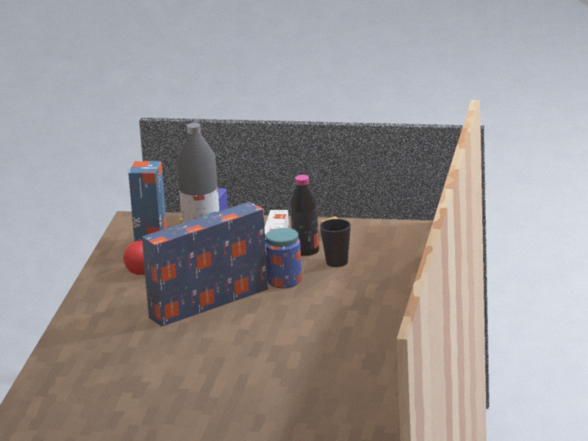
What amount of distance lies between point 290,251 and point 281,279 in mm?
72

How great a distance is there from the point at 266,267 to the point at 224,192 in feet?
1.31

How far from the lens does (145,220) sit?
17.800 ft

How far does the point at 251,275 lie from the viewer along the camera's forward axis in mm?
5197

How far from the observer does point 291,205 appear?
17.560 feet

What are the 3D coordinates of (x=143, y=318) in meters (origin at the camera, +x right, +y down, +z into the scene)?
(-0.330, 0.216, 5.142)

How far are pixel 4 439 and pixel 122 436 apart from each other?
23.7 cm

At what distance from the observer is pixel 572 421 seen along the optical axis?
5978mm

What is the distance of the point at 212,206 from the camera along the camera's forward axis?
211.56 inches

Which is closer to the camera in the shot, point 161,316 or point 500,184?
point 161,316

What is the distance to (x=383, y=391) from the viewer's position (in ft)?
15.71

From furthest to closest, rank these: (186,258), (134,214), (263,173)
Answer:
(263,173)
(134,214)
(186,258)

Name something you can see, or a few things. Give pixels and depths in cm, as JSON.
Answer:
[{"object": "box", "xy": [205, 263], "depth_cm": 511.3}, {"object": "jar", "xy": [283, 258], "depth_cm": 520.3}]

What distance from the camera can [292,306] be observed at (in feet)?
16.93

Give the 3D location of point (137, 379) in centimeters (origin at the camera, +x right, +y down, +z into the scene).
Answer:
(-32.6, 33.2, 488.7)

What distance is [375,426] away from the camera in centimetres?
465.7

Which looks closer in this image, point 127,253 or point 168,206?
point 127,253

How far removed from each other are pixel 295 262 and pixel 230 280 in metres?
0.16
